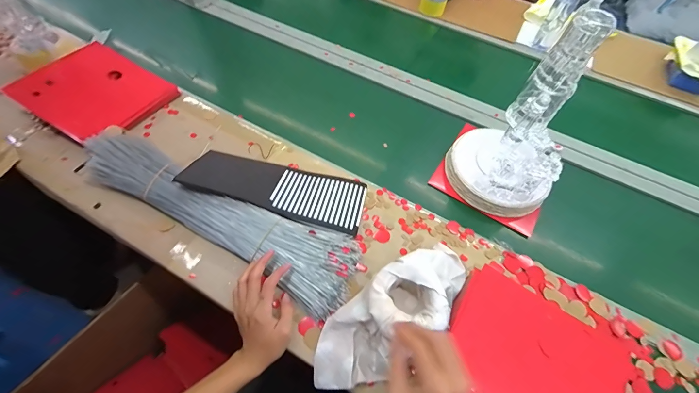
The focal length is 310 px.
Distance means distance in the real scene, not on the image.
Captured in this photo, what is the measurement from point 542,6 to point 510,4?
0.371ft

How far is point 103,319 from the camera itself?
0.731 meters

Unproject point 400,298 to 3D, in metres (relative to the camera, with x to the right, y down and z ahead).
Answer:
(0.086, 0.171, 0.518)

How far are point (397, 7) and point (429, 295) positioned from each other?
3.217ft

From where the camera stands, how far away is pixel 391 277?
0.476m

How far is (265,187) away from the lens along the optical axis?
58.0 cm

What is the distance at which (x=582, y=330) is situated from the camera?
0.453 meters

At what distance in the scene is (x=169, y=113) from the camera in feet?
2.317

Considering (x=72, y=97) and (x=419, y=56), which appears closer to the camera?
(x=72, y=97)

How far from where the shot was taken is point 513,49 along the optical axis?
94.4cm

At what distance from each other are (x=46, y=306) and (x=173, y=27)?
4.272 ft

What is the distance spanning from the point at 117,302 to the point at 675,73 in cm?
159.8

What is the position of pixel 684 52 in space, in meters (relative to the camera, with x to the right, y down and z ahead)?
(0.961, -0.413, 0.891)

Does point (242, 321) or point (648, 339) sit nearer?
point (242, 321)

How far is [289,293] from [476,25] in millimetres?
1148

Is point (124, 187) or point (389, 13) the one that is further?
point (389, 13)

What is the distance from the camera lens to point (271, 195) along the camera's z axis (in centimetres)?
56.8

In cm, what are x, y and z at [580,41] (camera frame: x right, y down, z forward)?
(32.1, -21.5, 43.2)

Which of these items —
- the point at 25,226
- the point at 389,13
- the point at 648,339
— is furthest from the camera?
the point at 389,13

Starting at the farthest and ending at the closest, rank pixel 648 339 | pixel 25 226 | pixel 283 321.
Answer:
pixel 25 226, pixel 648 339, pixel 283 321

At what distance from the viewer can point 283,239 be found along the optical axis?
51.1 cm

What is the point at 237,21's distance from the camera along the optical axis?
3.119 feet

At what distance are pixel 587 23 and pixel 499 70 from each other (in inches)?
45.94
